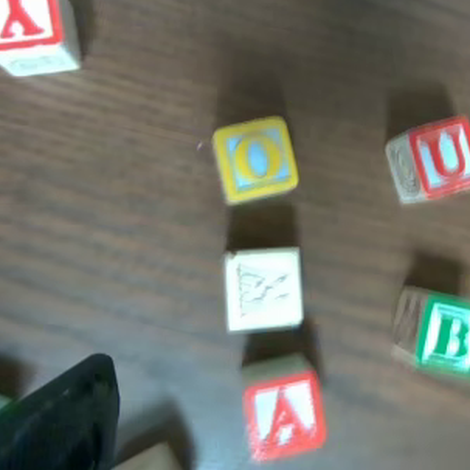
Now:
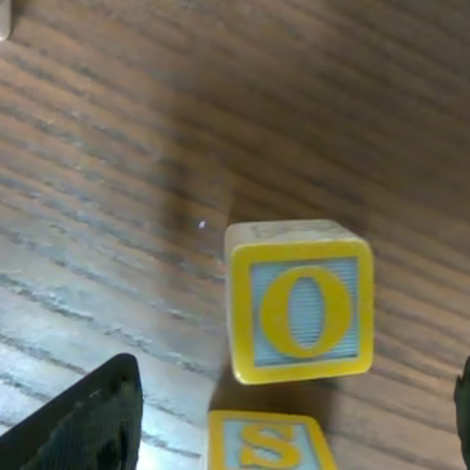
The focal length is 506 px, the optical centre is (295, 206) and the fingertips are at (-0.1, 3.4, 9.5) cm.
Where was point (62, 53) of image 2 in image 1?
[109, 69]
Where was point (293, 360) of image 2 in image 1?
[256, 183]
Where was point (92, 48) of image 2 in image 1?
[124, 64]
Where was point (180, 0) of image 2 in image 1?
[166, 32]
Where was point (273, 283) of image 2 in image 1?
[238, 145]
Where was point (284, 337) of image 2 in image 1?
[249, 171]
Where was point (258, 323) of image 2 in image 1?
[234, 166]
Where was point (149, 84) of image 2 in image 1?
[157, 77]
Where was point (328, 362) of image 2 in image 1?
[274, 182]
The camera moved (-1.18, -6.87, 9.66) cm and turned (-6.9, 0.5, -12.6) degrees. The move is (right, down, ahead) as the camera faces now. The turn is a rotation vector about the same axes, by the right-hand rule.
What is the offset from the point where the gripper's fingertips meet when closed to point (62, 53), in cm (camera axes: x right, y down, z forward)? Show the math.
Same point in image 1: (109, 69)
Lens distortion: small
Corrected for the turn = (109, 69) rotated by (6.9, -0.5, 12.6) degrees = (138, -39)
Shift in y = -39 - 53 = -92 px
Pixels from centre = -39 - 206 = -245 px
Depth = (focal length * move down - pixels from centre * move ahead) / shift = (506 * (-6.87) - (-245) * 9.66) / (-92) = (-3476.22 - (-2366.7)) / (-92) = -1109.52 / (-92) = 12.1 cm
Right of the camera = (x - centre x) * depth / focal length = (62 - 295) * 12.1 / 506 = -5.6 cm
Down from the camera = (y - centre y) * depth / focal length = (53 - 206) * 12.1 / 506 = -3.7 cm
Offset = (right, down, depth) - fingertips = (-5.6, -3.7, 12.1) - (-0.1, 3.4, 9.5) = (-5.5, -7.1, 2.6) cm
Between the fingers? no
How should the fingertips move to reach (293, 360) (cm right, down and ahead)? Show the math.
Same point in image 1: (256, 183)
Lens distortion: small
Corrected for the turn = (256, 183) rotated by (6.9, -0.5, 12.6) degrees = (264, 113)
Shift in y = 113 - 360 = -247 px
Pixels from centre = 113 - 206 = -93 px
Depth = (focal length * move down - pixels from centre * move ahead) / shift = (506 * (-6.87) - (-93) * 9.66) / (-247) = (-3476.22 - (-898.38)) / (-247) = -2577.84 / (-247) = 10.4 cm
Right of the camera = (x - centre x) * depth / focal length = (293 - 295) * 10.4 / 506 = 0.0 cm
Down from the camera = (y - centre y) * depth / focal length = (360 - 206) * 10.4 / 506 = 3.2 cm
Offset = (right, down, depth) - fingertips = (0.0, 3.2, 10.4) - (-0.1, 3.4, 9.5) = (0.1, -0.2, 0.9) cm
Between the fingers? maybe
